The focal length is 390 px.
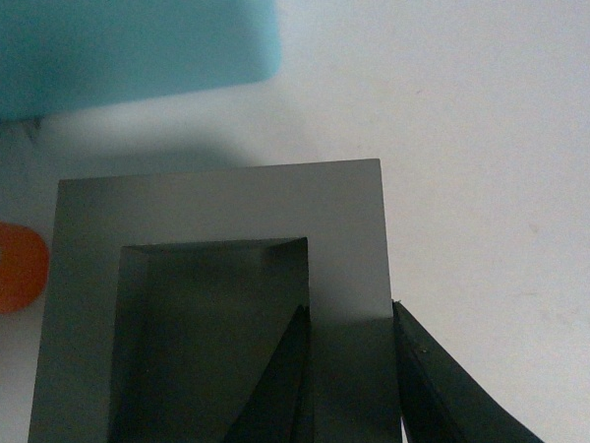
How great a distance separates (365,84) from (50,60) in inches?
5.58

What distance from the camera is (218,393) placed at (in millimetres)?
105

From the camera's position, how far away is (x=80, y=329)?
96mm

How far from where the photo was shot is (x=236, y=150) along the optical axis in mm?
204

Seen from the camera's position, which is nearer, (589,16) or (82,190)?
(82,190)

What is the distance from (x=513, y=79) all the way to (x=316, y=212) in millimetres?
158

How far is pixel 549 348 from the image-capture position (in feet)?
0.558

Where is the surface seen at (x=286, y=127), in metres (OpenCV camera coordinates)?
(-0.004, -0.049, 0.203)

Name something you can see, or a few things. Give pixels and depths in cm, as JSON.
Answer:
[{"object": "square-recess cube", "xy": [223, 205], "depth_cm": 9.8}]

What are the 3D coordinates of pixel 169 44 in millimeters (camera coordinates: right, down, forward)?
(-50, -71, 158)

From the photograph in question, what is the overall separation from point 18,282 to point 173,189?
5.14 inches

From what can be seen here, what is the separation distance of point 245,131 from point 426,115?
0.303 feet

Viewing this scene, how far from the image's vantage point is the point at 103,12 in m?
0.136

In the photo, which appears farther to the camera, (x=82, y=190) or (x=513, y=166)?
(x=513, y=166)

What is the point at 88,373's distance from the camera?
9.3 cm

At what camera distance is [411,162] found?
7.54 inches

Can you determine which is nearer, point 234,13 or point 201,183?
point 201,183

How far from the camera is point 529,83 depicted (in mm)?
192
